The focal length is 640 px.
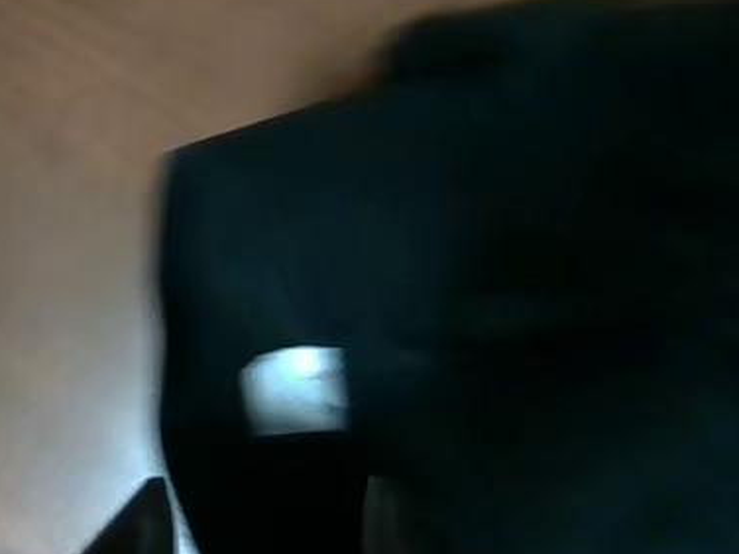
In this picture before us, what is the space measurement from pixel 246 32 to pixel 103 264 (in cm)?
11.8

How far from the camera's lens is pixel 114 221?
272 millimetres

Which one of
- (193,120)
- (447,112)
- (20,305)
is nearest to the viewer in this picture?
(447,112)

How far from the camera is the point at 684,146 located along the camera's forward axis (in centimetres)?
22.9

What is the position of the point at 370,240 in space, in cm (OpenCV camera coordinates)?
(-0.1, -1.3, 22.6)

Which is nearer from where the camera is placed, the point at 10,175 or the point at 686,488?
the point at 686,488

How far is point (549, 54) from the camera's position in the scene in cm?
22.7

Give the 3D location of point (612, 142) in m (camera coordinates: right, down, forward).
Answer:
(0.079, -0.045, 0.227)

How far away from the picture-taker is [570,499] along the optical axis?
0.745ft

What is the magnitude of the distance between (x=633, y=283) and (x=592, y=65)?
0.07 metres

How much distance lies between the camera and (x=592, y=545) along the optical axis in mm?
226

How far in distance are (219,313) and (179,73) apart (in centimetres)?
11.0

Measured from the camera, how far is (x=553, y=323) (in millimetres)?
233

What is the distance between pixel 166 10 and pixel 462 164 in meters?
0.14

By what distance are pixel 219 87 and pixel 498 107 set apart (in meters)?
0.11

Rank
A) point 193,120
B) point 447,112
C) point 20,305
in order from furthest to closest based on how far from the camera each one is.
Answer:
point 20,305, point 193,120, point 447,112

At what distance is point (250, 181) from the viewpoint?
215 millimetres

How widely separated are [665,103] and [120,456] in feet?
0.85

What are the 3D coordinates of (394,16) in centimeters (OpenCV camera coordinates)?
(0.8, -9.9, 24.8)

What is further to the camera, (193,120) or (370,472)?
(193,120)

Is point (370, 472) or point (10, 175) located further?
point (10, 175)

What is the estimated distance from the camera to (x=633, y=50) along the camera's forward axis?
0.23 meters

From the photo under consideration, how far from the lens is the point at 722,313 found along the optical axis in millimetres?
232
